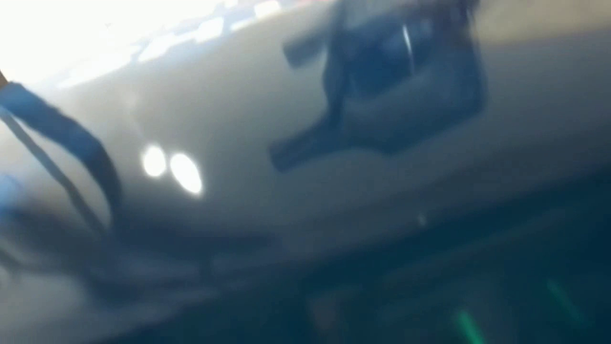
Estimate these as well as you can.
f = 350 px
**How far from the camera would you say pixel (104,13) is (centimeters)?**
Somewhere near 20.7 cm.

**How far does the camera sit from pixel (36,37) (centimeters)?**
I'd say 20.7 cm.

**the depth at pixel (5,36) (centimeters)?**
Depth: 20.4 cm.

